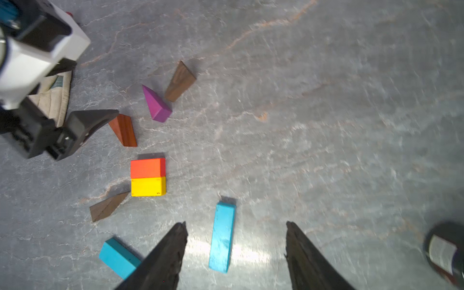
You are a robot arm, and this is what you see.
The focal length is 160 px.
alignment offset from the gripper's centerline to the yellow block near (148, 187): 5.7 in left / 4.0 in down
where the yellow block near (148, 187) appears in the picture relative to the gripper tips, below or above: above
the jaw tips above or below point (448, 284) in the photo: above
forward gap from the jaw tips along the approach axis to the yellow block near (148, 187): 6.0 in
